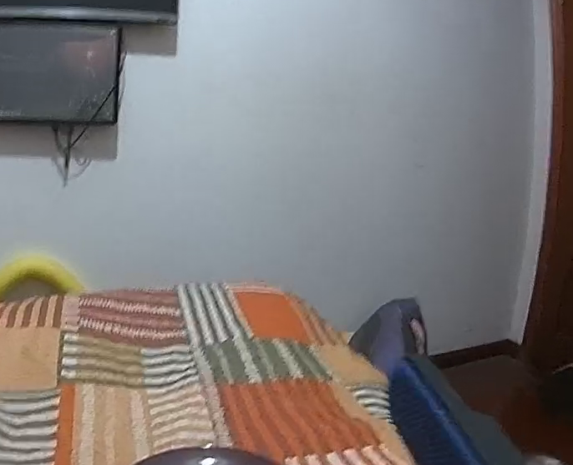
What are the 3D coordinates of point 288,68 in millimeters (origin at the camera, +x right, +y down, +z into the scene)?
(18, -540, 1647)

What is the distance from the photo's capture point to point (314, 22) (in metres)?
1.657

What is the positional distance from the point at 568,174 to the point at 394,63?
0.982 meters

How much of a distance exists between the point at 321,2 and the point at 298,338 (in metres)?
1.251

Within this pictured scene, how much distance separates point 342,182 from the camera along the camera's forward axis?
180.8cm

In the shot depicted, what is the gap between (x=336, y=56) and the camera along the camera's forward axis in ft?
5.622

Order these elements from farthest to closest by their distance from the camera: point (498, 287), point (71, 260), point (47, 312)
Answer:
point (498, 287)
point (71, 260)
point (47, 312)

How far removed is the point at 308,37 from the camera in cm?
165.8

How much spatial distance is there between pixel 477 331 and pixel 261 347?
1.778 meters

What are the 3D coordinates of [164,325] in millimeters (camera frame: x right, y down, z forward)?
(-199, 155, 827)

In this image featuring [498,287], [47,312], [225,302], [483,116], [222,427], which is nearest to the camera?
[222,427]

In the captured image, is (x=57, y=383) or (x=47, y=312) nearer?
(x=57, y=383)

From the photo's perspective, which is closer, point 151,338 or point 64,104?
point 151,338

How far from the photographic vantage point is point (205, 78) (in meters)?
1.537

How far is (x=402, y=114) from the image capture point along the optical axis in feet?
6.129

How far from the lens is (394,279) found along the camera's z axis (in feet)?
6.521

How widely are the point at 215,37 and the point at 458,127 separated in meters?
1.061

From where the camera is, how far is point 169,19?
4.561 feet

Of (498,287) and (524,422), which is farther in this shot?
(498,287)

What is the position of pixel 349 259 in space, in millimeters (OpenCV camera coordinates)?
(233, 97, 1878)

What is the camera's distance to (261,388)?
2.289 ft

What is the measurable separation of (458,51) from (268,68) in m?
0.870

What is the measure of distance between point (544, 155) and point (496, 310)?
0.751 meters
